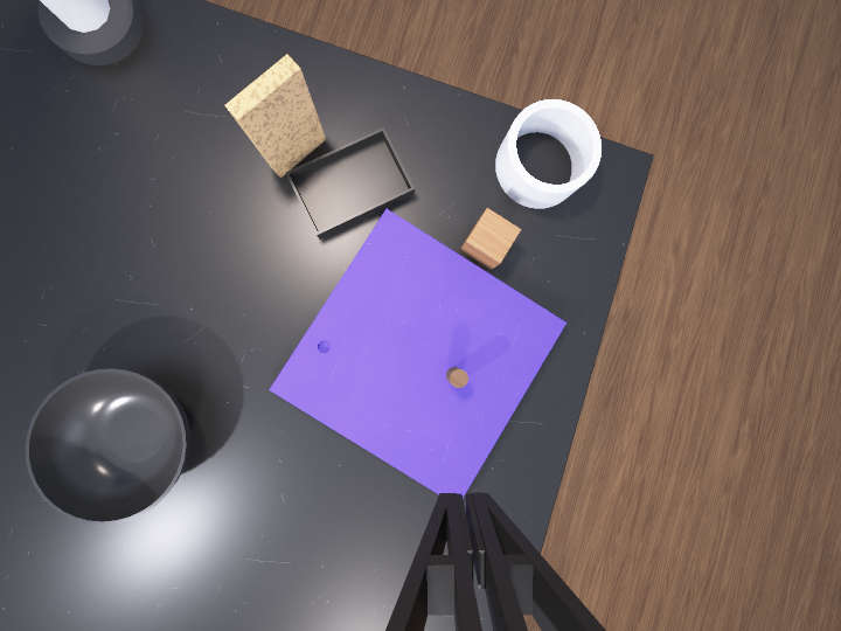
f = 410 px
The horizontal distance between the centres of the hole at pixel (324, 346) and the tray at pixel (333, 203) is 0.168 m.
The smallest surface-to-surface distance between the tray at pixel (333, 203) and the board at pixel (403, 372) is 0.004 m.
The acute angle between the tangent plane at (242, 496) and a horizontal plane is 0°.
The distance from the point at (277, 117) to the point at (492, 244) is 0.219 m.
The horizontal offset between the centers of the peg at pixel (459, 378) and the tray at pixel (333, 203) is 0.222 m.
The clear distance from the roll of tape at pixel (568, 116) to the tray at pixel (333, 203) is 0.092 m.
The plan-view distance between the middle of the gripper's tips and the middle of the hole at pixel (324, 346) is 0.093 m.
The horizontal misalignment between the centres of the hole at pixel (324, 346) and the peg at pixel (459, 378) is 0.133 m.
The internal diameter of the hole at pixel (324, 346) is 0.013 m.
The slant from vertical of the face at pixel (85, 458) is 50°.
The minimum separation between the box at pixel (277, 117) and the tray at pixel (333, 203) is 0.007 m.
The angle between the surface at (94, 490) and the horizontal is 52°.
